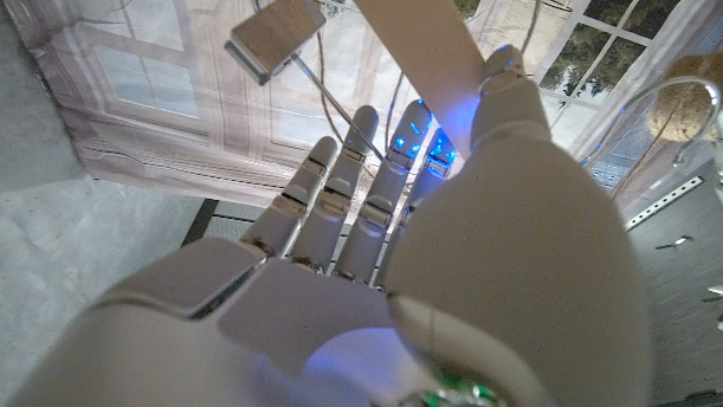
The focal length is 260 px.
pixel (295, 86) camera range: 587 millimeters
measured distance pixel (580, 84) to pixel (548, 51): 116 millimeters
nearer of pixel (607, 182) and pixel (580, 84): pixel (580, 84)
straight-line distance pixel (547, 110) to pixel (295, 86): 570 millimeters
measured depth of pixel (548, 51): 522 millimeters
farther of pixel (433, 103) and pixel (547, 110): pixel (547, 110)
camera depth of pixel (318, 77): 571 millimeters
